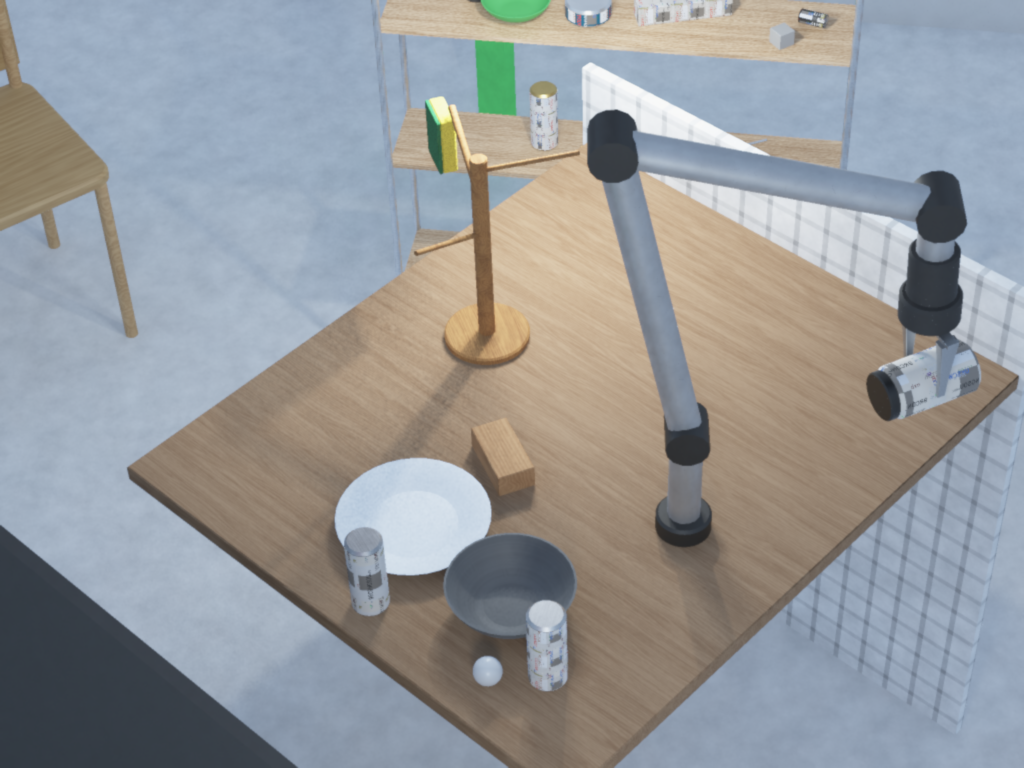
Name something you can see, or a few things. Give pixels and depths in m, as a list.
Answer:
- sponge [441, 135]: 3.205 m
- plate [416, 512]: 3.064 m

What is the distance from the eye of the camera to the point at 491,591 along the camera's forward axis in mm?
2954

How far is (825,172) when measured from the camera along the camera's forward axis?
256.3 centimetres

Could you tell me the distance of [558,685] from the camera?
282.5 centimetres

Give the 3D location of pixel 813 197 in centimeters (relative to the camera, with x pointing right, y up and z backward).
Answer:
(36.6, 22.6, -256.7)

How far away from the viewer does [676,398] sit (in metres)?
2.816

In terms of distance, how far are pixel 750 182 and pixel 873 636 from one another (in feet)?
5.081

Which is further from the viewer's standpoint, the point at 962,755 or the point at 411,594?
the point at 962,755

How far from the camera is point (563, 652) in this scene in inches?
109.70

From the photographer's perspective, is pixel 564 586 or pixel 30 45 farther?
pixel 30 45

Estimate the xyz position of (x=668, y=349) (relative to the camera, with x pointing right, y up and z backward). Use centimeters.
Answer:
(20.4, 4.5, -275.5)

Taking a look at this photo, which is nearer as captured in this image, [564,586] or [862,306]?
[564,586]

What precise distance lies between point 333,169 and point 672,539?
2321 millimetres

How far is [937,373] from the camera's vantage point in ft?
9.018

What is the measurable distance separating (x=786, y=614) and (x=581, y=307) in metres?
0.968

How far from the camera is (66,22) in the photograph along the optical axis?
557.0 cm

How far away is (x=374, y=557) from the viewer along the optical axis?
284.9cm

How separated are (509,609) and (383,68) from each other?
4.457 feet
